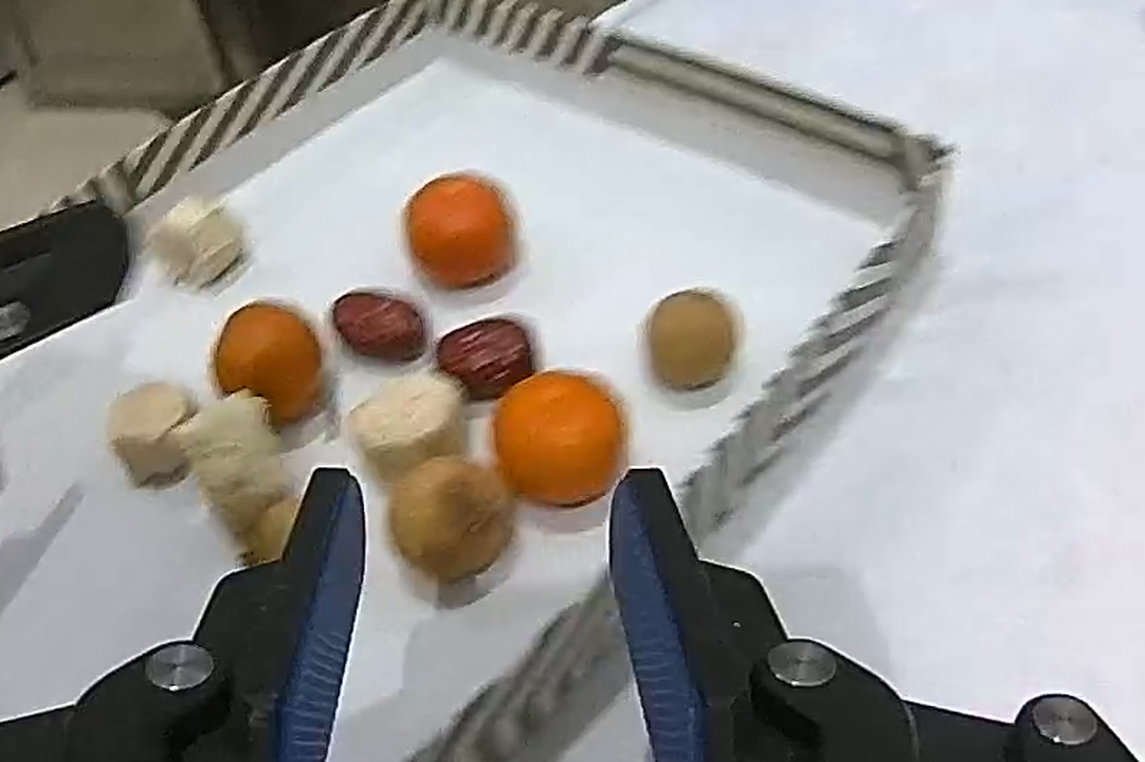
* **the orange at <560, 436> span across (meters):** 0.03
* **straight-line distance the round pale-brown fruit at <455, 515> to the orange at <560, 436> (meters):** 0.03
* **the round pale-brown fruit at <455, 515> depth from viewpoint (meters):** 0.19
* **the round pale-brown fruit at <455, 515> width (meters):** 0.03
